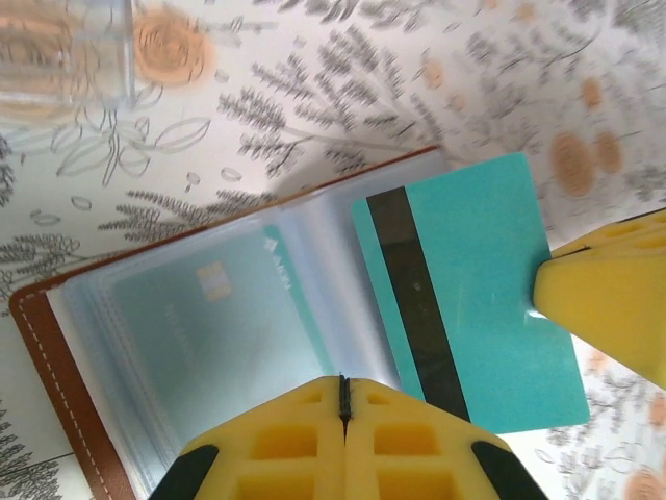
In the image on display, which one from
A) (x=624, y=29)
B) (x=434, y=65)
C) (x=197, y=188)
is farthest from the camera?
(x=624, y=29)

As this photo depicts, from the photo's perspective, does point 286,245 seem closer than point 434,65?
Yes

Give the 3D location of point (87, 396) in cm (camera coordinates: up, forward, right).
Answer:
(-4.1, 11.4, -7.1)

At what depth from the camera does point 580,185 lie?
0.24 metres

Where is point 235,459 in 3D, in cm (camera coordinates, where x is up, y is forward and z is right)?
(-3.1, 6.1, -1.5)

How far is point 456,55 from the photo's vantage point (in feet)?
0.67

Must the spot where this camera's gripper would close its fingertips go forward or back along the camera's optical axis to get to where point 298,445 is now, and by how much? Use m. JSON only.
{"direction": "back", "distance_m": 0.022}

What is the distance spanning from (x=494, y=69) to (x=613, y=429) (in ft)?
0.69

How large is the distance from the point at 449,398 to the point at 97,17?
169mm

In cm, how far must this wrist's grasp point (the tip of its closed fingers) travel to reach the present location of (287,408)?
2.1

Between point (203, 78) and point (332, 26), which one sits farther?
point (332, 26)

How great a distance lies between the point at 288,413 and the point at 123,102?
0.378 ft

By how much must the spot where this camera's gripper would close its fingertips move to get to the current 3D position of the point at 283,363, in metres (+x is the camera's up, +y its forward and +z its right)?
(-0.003, 0.041, -0.019)

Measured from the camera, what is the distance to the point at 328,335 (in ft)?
0.47

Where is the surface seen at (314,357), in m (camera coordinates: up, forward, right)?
(-0.037, 0.140, -0.008)

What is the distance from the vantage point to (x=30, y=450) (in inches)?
4.42

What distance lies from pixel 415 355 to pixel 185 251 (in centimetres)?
8.1

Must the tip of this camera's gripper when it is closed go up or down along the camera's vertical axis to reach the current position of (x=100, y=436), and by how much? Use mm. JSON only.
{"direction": "down", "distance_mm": 19}

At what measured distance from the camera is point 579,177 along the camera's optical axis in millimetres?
238

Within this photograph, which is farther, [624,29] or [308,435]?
[624,29]

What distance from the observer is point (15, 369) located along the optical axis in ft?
0.37

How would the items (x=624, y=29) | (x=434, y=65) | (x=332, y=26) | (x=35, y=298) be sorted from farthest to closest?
(x=624, y=29) > (x=434, y=65) > (x=332, y=26) > (x=35, y=298)

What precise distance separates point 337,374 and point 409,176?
8.5 cm

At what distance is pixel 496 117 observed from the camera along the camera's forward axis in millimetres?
212

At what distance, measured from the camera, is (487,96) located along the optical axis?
0.21m

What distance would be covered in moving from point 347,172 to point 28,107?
108 mm

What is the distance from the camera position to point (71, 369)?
0.372ft
